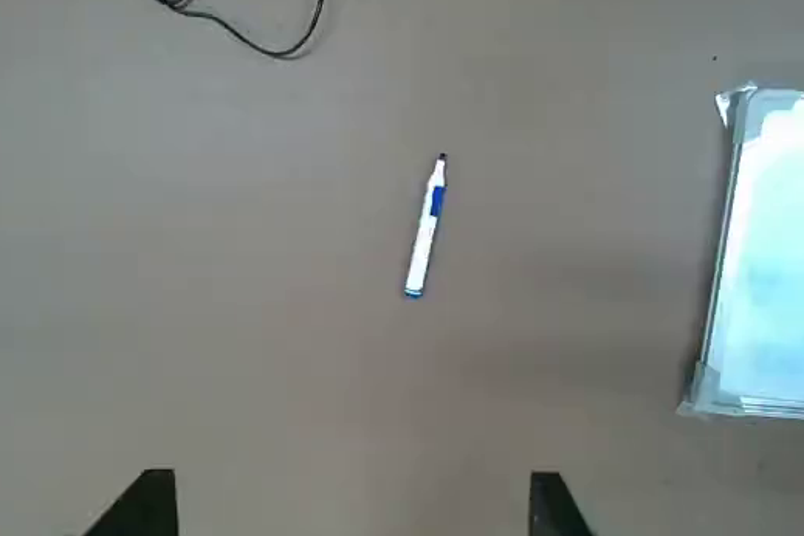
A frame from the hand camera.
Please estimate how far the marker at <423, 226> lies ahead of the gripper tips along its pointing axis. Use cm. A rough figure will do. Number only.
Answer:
41
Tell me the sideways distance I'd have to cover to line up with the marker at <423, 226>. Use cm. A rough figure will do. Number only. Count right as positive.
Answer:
+3
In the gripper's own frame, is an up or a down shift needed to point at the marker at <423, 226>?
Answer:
up
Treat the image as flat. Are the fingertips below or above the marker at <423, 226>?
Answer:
below
